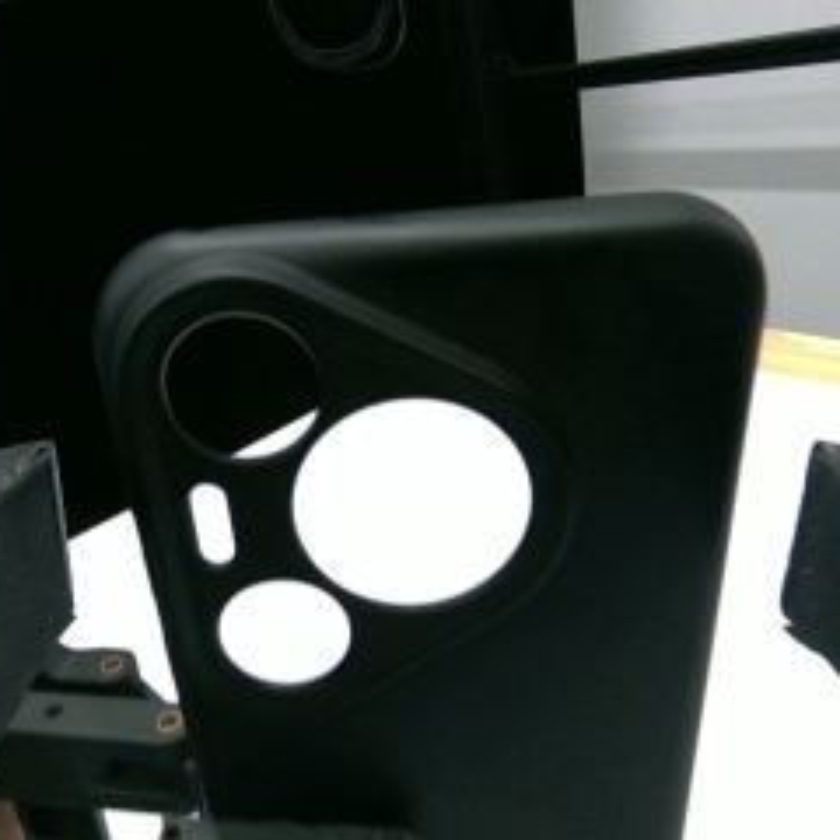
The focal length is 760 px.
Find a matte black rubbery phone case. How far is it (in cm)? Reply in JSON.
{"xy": [554, 313], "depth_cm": 7.3}
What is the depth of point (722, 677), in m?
0.28
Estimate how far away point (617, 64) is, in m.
1.23
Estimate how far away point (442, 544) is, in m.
0.09
